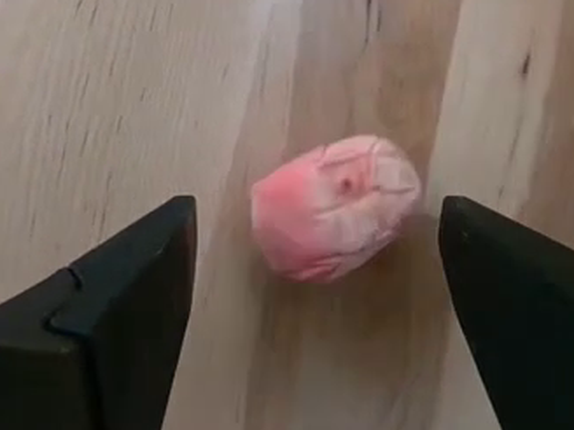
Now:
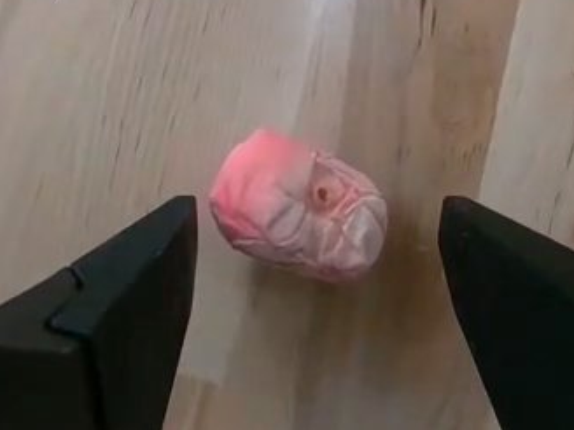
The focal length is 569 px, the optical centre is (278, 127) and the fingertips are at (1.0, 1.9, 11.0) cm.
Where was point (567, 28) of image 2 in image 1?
[509, 26]
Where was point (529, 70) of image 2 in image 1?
[472, 68]
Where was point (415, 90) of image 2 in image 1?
[361, 88]
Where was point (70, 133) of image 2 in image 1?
[15, 132]
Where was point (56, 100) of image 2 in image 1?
[1, 99]
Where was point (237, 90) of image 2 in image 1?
[184, 88]
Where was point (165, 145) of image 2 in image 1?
[112, 144]
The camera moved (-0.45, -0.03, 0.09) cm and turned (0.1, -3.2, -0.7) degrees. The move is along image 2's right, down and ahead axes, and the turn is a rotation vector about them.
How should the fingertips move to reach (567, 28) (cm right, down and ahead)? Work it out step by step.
In image 1: (509, 26)
Lens distortion: small, but the shift is too small to rely on once the turn is undone
Depth by eye ≈ 13.2 cm
Right of the camera = (x − centre x) × depth ÷ focal length = (567 − 278) × 13.2 ÷ 569 = 6.7 cm
Down from the camera = (y − centre y) × depth ÷ focal length = (28 − 127) × 13.2 ÷ 569 = -2.3 cm
From the fingertips = (right, down, depth) − fingertips = (6.7, -2.3, 13.2) − (1.0, 1.9, 11.0) = (5.7, -4.2, 2.2) cm
Would the fingertips close on that exact spot? no
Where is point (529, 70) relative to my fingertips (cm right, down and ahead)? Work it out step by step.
In image 1: (472, 68)
Lens distortion: small
Corrected for the turn = (472, 68) rotated by (-0.1, 3.2, 0.7) degrees = (509, 70)
Shift in x = 509 − 529 = -20 px
Pixels from centre = 509 − 278 = 231 px
Depth = (focal length × move right − pixels from centre × move ahead) ÷ shift = (569 × (-0.45) − 231 × 0.09) ÷ (-20) = (-256.05 − 20.79) ÷ (-20) = -276.84 ÷ (-20) = 13.8 cm
Right of the camera = (x − centre x) × depth ÷ focal length = (529 − 278) × 13.8 ÷ 569 = 6.1 cm
Down from the camera = (y − centre y) × depth ÷ focal length = (70 − 127) × 13.8 ÷ 569 = -1.4 cm
From the fingertips = (right, down, depth) − fingertips = (6.1, -1.4, 13.8) − (1.0, 1.9, 11.0) = (5.1, -3.3, 2.8) cm
Would the fingertips close on that exact spot? no
